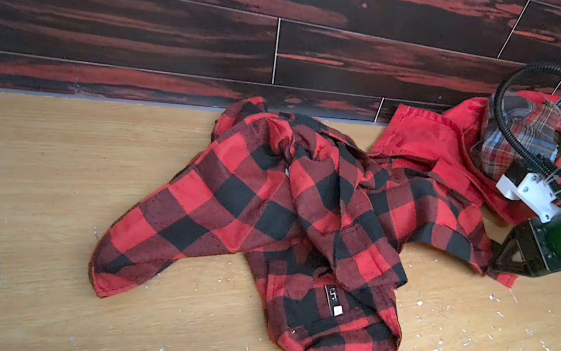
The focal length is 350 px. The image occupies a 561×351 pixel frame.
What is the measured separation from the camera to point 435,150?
1.906ft

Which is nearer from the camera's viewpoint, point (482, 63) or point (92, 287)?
point (92, 287)

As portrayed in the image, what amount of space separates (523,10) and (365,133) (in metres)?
0.361

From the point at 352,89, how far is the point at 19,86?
20.39 inches

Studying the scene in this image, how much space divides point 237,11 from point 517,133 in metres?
0.465

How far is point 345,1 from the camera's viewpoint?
0.575m

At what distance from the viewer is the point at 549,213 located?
0.364 meters

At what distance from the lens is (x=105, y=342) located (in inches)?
14.08

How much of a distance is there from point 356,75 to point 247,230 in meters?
0.376

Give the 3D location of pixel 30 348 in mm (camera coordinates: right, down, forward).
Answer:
(-216, 146, 350)

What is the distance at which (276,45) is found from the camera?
61.2 cm

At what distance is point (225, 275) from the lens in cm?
42.4

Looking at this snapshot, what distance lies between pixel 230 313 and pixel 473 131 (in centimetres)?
48.8

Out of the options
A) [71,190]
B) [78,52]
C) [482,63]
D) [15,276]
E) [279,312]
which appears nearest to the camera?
[279,312]

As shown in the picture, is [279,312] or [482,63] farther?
[482,63]

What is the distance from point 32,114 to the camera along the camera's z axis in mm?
574

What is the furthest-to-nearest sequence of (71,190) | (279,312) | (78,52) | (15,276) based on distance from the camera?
(78,52)
(71,190)
(15,276)
(279,312)

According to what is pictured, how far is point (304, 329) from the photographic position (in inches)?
14.15

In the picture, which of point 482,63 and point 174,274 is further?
point 482,63

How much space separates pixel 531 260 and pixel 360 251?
20.5cm

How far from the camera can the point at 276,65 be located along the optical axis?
63.3cm

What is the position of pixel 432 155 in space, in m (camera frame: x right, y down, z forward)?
(0.267, -0.034, 0.582)

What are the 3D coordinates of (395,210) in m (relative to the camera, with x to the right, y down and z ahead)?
(0.161, 0.046, 0.465)
